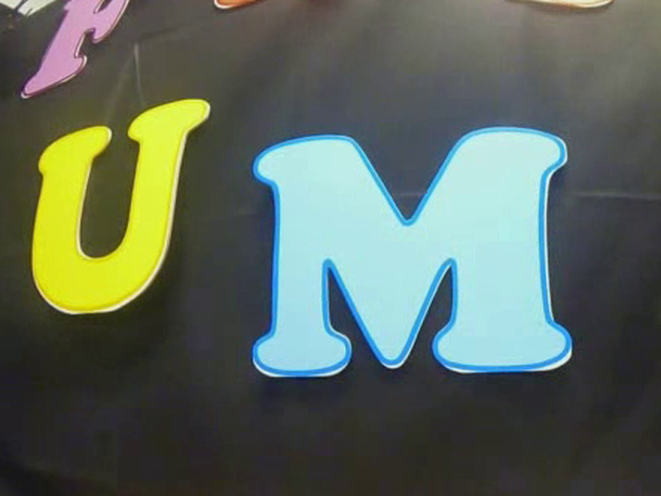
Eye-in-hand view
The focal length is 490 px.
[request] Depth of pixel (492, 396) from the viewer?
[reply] roughly 44.6 cm
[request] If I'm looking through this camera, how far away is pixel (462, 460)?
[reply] roughly 44.9 cm
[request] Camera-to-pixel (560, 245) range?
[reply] roughly 44.7 cm
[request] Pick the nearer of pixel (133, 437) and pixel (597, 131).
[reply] pixel (597, 131)
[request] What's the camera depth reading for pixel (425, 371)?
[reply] roughly 46.3 cm
